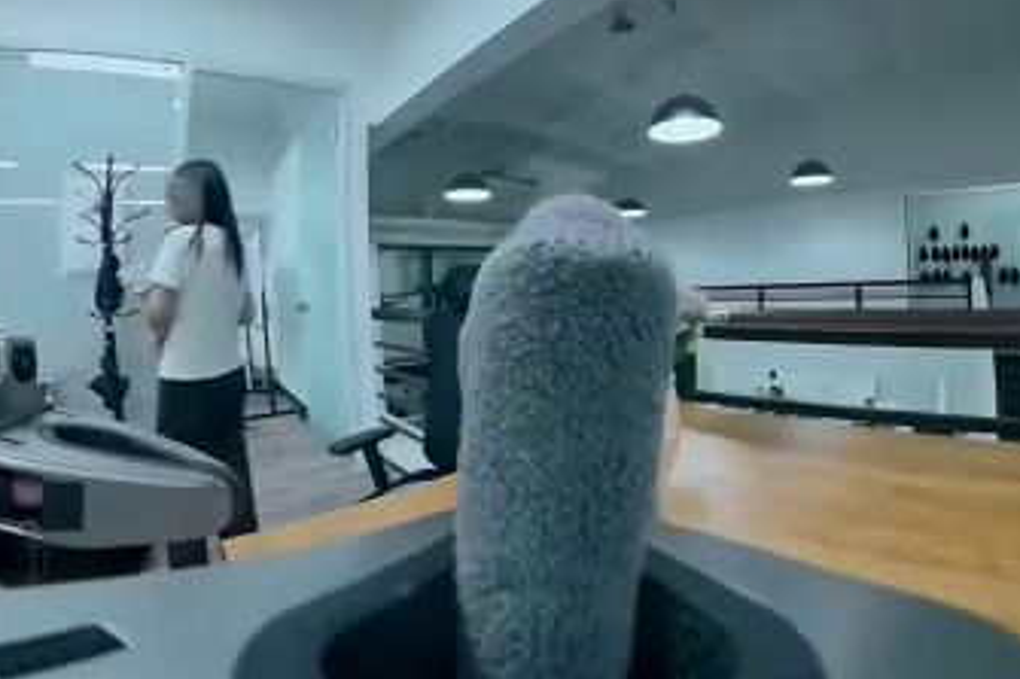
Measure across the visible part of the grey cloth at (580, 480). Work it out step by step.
Physical size ≈ 3.2 cm
Opposite edges: (460, 471), (657, 487)
Size in the image = √((657 - 460)² + (487 - 471)²) = 198 px
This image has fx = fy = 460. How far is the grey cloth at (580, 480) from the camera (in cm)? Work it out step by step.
Depth = focal length · physical size / size in the image = 460 · 3.2 / 198 = 7.4 cm
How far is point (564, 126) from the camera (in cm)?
533.6
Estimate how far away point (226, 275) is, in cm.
139.9
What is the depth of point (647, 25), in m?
3.470
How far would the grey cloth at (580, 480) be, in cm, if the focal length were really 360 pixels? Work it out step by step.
Depth = focal length · physical size / size in the image = 360 · 3.2 / 198 = 5.8 cm
